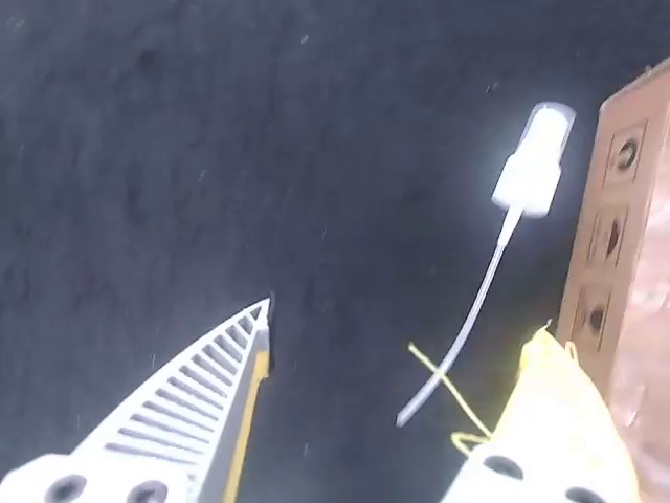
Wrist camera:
depth from camera for the spot at (222, 40)
I need it in millimeters.
Approximately 215 millimeters.
depth from camera for the spot at (309, 211)
I need it in millimeters.
Approximately 213 millimeters.
depth from camera for the spot at (305, 64)
I need it in millimeters.
Approximately 213 millimeters.
depth from camera for the spot at (310, 175)
I need it in millimeters.
Approximately 213 millimeters.
depth from camera for the spot at (132, 184)
I need it in millimeters.
Approximately 216 millimeters.
depth from camera for the spot at (584, 216)
I need it in millimeters.
Approximately 199 millimeters.
